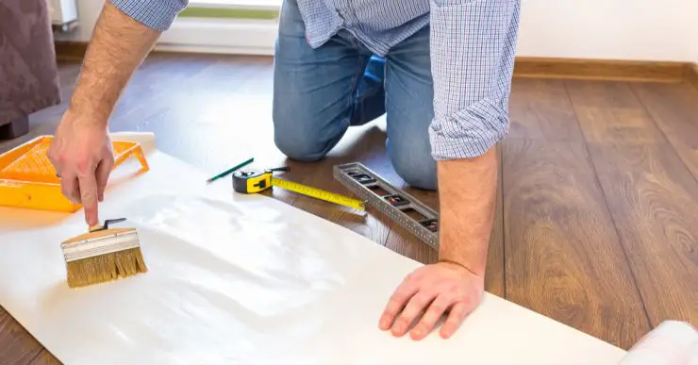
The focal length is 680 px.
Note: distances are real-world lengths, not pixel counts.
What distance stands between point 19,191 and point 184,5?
0.49 m

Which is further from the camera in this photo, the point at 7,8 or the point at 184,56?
the point at 184,56

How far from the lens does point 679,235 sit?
1347mm

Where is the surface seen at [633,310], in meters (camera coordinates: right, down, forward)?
(0.45, 0.20, 1.08)

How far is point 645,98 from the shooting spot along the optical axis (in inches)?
90.7

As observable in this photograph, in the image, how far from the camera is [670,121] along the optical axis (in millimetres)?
2076

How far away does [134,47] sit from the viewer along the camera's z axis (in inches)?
44.8

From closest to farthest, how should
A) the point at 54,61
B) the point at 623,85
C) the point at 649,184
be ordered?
the point at 649,184 < the point at 54,61 < the point at 623,85

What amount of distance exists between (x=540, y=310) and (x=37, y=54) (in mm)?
1459

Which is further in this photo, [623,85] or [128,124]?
[623,85]

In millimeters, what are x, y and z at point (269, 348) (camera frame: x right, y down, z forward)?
(-109, 227, 938)

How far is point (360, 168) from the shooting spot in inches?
63.1

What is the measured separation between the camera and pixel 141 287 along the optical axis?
3.49 feet

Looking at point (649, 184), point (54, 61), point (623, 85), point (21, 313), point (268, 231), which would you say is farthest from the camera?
point (623, 85)

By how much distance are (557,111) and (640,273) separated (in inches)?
41.4

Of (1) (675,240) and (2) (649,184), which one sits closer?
(1) (675,240)

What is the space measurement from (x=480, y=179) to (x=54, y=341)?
63 cm

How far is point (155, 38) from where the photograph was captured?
1169mm

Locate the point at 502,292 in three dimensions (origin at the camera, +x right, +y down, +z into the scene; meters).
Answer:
(0.25, 0.18, 1.12)

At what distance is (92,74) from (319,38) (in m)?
0.60

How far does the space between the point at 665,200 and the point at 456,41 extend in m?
0.86

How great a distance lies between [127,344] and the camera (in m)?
0.94

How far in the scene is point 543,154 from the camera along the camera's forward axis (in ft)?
5.86
